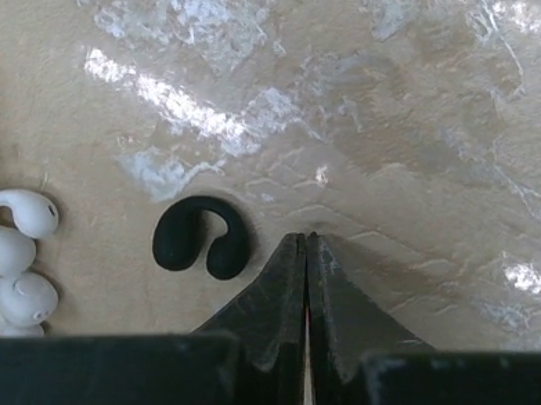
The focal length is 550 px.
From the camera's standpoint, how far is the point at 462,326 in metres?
0.147

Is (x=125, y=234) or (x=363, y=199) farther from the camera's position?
(x=125, y=234)

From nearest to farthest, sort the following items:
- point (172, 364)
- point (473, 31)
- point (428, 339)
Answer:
point (172, 364) < point (473, 31) < point (428, 339)

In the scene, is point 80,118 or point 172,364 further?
point 80,118

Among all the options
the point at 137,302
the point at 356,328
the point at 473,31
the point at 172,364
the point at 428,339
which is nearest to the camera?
the point at 172,364

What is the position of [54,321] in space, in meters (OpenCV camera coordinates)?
(-0.070, 0.039, 0.185)

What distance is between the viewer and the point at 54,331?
0.610 ft

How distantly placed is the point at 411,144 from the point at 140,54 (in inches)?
3.07

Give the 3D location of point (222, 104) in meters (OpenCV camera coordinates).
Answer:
(-0.013, -0.027, 0.149)

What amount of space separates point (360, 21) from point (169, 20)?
52 millimetres

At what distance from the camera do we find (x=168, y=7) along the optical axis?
146mm

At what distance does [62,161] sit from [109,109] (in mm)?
23

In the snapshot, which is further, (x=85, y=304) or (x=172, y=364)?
(x=85, y=304)

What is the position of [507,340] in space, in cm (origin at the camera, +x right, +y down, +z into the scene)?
(6.4, 3.8, 14.4)

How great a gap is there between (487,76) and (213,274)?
0.092 meters

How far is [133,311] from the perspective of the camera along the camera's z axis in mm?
175

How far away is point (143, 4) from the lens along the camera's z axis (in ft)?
0.485

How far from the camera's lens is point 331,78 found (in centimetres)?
13.9

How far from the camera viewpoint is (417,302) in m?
0.149

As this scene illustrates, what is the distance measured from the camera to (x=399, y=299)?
150mm

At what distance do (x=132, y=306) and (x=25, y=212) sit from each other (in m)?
0.042

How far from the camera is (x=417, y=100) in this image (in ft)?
0.441

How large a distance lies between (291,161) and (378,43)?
38 mm
